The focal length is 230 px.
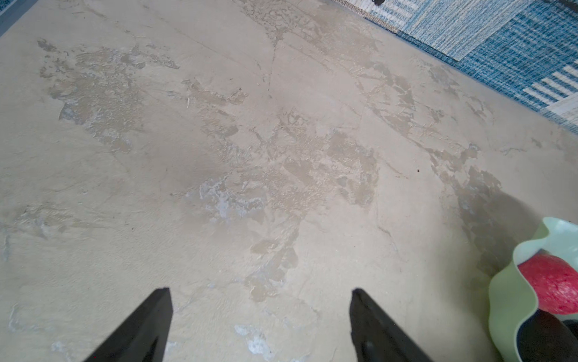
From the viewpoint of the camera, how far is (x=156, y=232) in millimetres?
198

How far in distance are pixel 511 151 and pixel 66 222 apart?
0.601 m

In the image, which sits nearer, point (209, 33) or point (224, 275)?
point (224, 275)

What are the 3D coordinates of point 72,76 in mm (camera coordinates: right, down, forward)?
(-217, -98, 204)

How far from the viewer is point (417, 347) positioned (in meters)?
0.073

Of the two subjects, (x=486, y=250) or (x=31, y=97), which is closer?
(x=31, y=97)

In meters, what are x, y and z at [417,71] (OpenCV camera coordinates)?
(0.208, -0.169, 0.407)

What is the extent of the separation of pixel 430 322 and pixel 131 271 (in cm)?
30.1

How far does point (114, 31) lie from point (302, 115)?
233mm

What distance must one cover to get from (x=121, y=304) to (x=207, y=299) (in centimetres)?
6.7

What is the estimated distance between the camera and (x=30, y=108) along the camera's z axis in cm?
18.4

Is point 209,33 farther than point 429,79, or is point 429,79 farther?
point 429,79

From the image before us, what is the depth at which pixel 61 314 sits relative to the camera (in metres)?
0.160

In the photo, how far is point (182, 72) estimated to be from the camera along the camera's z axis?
250 millimetres

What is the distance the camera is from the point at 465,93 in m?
0.435

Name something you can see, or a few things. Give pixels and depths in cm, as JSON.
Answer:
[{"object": "bowl", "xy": [503, 293], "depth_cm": 27.7}]

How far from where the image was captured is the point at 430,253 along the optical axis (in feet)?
1.000

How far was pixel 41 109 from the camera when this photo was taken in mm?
187
